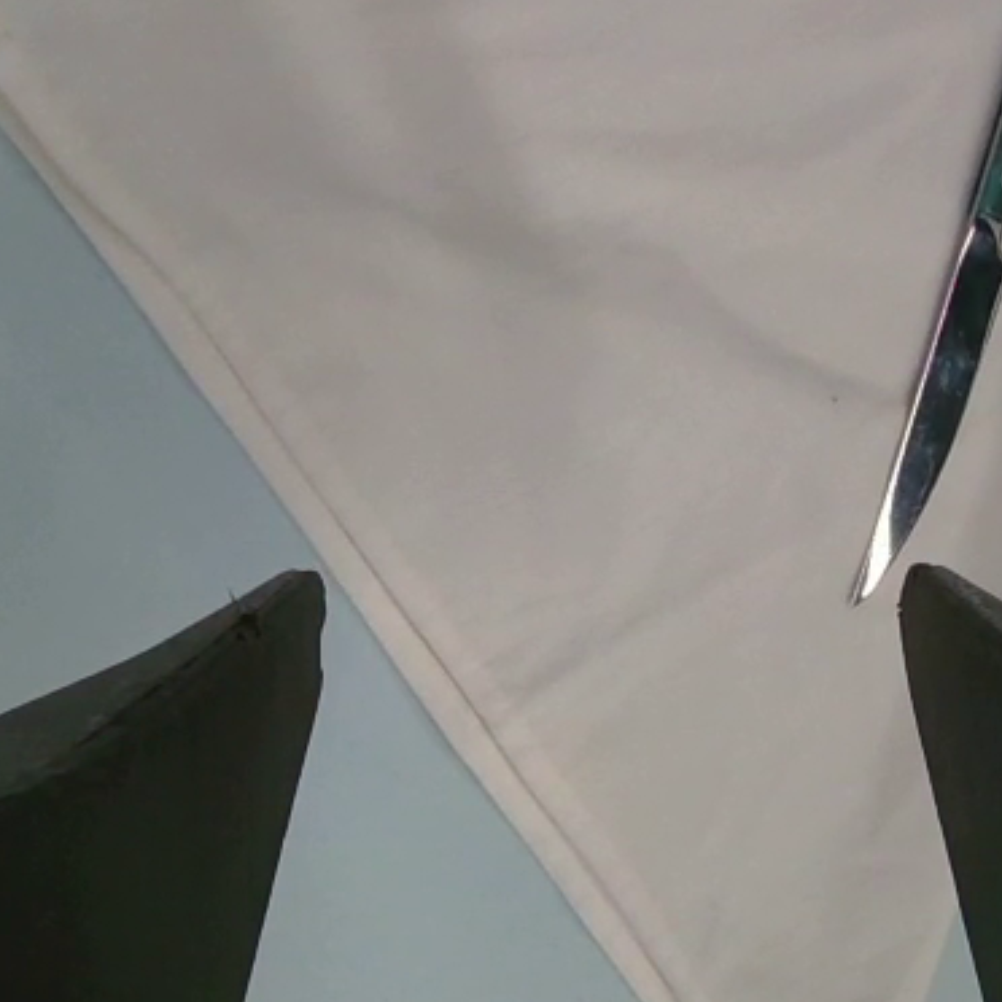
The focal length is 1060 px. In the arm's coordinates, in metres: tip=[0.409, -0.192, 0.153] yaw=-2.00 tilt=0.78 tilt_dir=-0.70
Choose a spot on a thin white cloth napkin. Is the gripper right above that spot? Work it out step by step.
Thin white cloth napkin: at (521, 152)
Where the gripper would land: (482, 468)
Gap right in the image ≈ 0.011 m
Gap up in the image ≈ 0.082 m
Image right, in the arm's axes = (cos(yaw), sin(yaw)) = (cos(-2.00), sin(-2.00)) = (-0.416, -0.909)
Image up, in the arm's axes = (-sin(yaw), cos(yaw)) = (0.909, -0.416)
Move = gap right × image right + gap up × image up = 0.011 × (-0.416, -0.909) + 0.082 × (0.909, -0.416) = (0.070, -0.044) m
New position = tip + move = (0.409, -0.192) + (0.070, -0.044) = (0.479, -0.236) m
Distance to move = √(0.070² + (-0.044)²) = 0.083 m
Lined up (within 0.02 m)? 0.083 ≥ 0.02, so no
